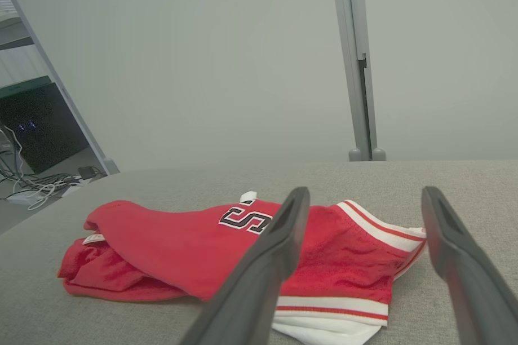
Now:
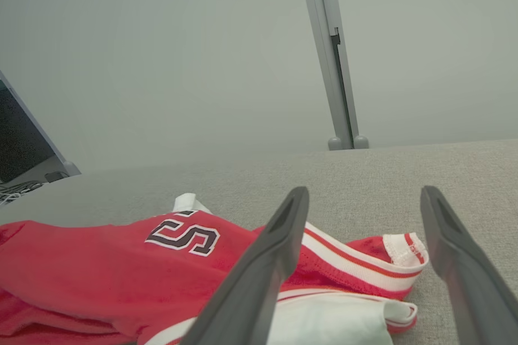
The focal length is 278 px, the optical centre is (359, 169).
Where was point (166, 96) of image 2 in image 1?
[206, 105]
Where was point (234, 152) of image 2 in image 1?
[262, 157]
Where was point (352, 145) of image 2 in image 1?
[371, 156]
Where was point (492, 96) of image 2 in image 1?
[501, 119]
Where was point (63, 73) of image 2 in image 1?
[114, 79]
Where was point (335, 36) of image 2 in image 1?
[362, 60]
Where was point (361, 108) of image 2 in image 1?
[381, 124]
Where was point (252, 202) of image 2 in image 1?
hidden
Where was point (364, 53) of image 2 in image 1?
[387, 76]
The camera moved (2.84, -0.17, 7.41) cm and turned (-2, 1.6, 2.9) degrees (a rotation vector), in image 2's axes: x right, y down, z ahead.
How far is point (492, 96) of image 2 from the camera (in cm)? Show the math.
Match in image 1: (501, 119)
Lens distortion: small
Without the rotation = (501, 119) rotated by (2, -1.6, -2.9) degrees = (489, 103)
Shift in y = 103 - 96 = 7 px, too small to triangulate
Depth ≈ 64.3 cm
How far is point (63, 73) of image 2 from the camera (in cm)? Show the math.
Match in image 1: (114, 79)
Lens distortion: too large to triangulate
Depth ≈ 75.1 cm
